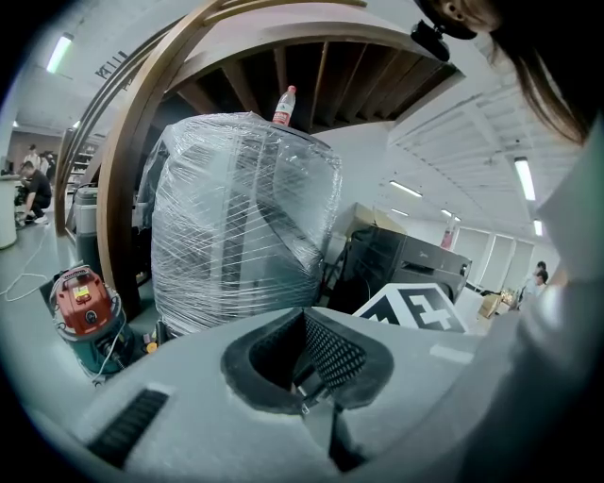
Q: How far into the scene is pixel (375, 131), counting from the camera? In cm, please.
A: I'd say 160.6 cm.
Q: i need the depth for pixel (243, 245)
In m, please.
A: Depth: 0.379 m.
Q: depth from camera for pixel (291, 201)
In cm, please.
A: 39.7 cm, roughly.
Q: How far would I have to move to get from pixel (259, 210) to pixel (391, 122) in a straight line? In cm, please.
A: Straight line: 250.8 cm.
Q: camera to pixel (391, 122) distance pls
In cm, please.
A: 157.3 cm or so.
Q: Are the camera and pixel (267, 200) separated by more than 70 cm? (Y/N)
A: N.
